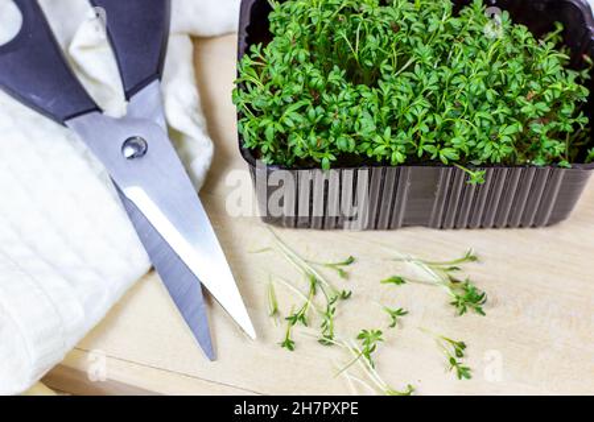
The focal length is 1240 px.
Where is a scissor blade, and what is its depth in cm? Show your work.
Pixel: (164, 194)
Opposite edges: (103, 115), (254, 336)
Span in pixels = √((254 − 103)² + (336 − 115)²) = 268 px
Physical span ≈ 10.0 cm
Depth = focal length × physical span ÷ span in pixels = 1240 × 10.0 ÷ 268 = 46.3 cm
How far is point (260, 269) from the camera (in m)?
0.470
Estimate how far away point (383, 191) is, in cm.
45.9
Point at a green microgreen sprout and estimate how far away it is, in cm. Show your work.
Pixel: (312, 294)
Opposite edges: (273, 231), (325, 344)
Span in pixels = √((325 − 273)² + (344 − 231)²) = 124 px
Physical span ≈ 4.6 cm
Depth = focal length × physical span ÷ span in pixels = 1240 × 4.6 ÷ 124 = 46.0 cm
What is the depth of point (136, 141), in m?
0.468
